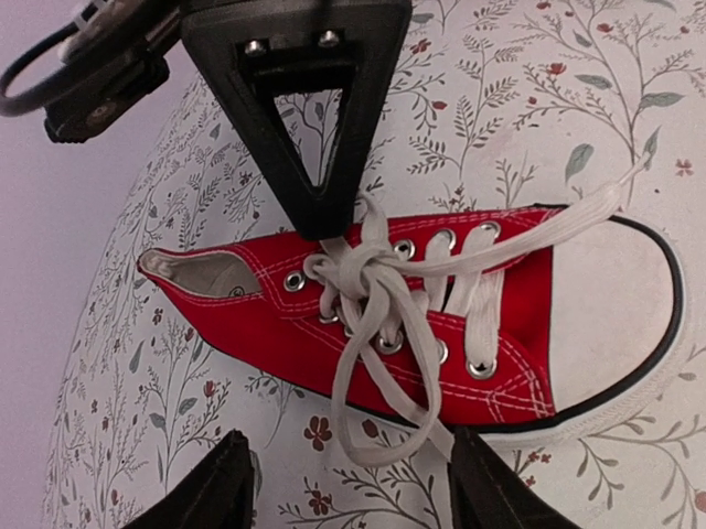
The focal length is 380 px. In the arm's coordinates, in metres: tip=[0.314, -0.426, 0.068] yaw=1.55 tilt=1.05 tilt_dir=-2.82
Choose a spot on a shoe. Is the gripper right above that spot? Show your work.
Shoe: pixel (537, 316)
Going straight down, the gripper lands at: (406, 449)
Error right in the image ≈ 0.052 m
Error up in the image ≈ 0.035 m
Image right, in the arm's axes = (cos(yaw), sin(yaw)) = (cos(1.55), sin(1.55)) = (0.021, 1.000)
Image up, in the arm's axes = (-sin(yaw), cos(yaw)) = (-1.000, 0.021)
Move = error right × image right + error up × image up = 0.052 × (0.021, 1.000) + 0.035 × (-1.000, 0.021) = (-0.034, 0.053) m
Goal = tip + move = (0.314, -0.426) + (-0.034, 0.053) = (0.280, -0.373) m
Length of the move = √((-0.034)² + 0.053²) = 0.063 m
Lined up (within 0.02 m)? 0.063 ≥ 0.02, so no
